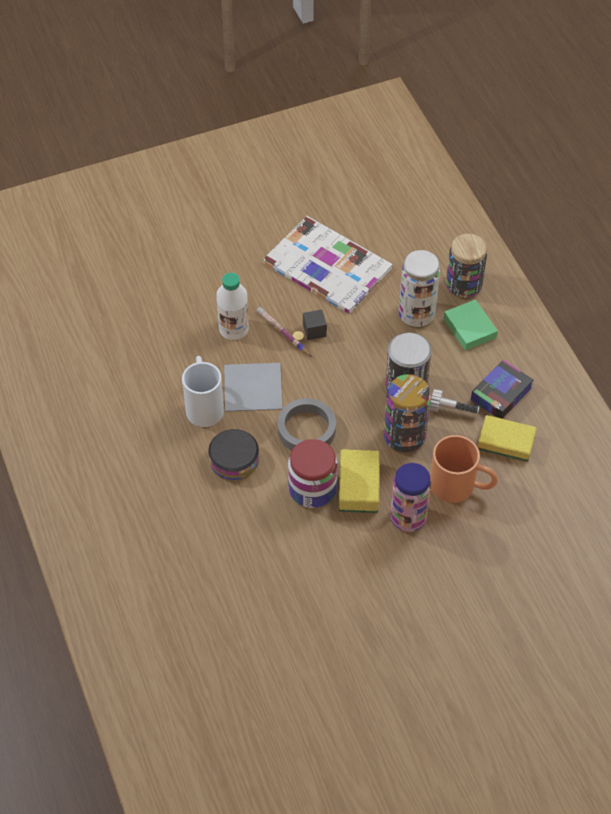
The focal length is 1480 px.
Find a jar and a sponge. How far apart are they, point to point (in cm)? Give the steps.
Jar: at (419, 288), depth ≈ 258.6 cm
Sponge: at (359, 481), depth ≈ 245.2 cm
Difference in the image plane ≈ 34.8 cm
Depth difference = 258.6 - 245.2 = 13.4 cm
Straight-line distance = √(difference in the image plane² + depth difference²) = √(34.8² + 13.4²) = 37.3 cm
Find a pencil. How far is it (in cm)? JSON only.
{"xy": [282, 331], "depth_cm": 266.5}
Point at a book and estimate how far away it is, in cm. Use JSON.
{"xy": [327, 264], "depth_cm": 275.2}
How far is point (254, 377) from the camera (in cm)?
261.5
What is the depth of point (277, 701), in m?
2.272
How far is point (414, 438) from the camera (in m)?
2.492
